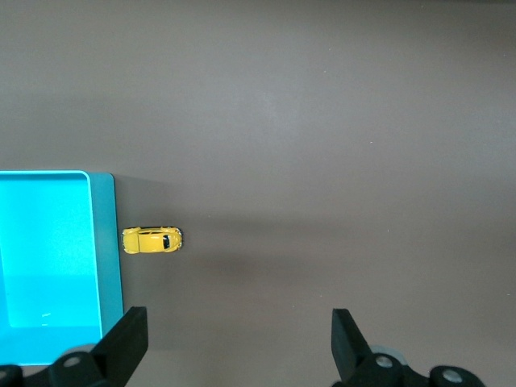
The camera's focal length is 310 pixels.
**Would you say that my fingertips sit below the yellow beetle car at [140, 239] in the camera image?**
Yes.

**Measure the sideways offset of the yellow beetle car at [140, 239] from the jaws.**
20.5 cm left to line up with the yellow beetle car at [140, 239].

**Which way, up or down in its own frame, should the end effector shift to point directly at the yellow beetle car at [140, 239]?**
For pointing at the yellow beetle car at [140, 239], the required vertical shift in the gripper's frame is down.

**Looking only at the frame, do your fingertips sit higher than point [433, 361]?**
Yes.

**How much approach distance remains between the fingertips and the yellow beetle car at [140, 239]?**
It's 39.0 cm.

